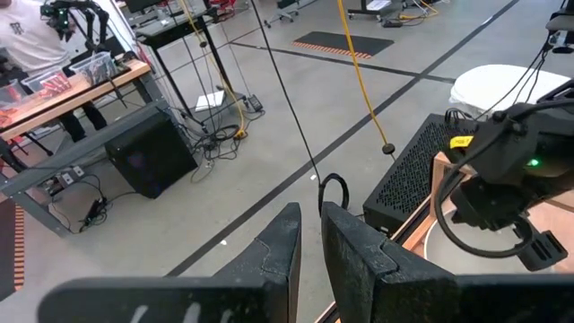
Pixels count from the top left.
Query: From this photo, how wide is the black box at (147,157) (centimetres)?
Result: about 50.1 centimetres
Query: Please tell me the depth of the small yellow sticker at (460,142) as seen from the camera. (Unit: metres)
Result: about 0.389 metres
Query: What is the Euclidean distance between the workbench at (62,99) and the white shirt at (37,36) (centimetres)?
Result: about 61.4 centimetres
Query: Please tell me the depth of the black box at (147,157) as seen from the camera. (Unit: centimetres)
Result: about 207.5 centimetres
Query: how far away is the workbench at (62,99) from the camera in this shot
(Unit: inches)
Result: about 74.1 inches
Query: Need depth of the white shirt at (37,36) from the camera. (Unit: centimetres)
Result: about 206.3 centimetres
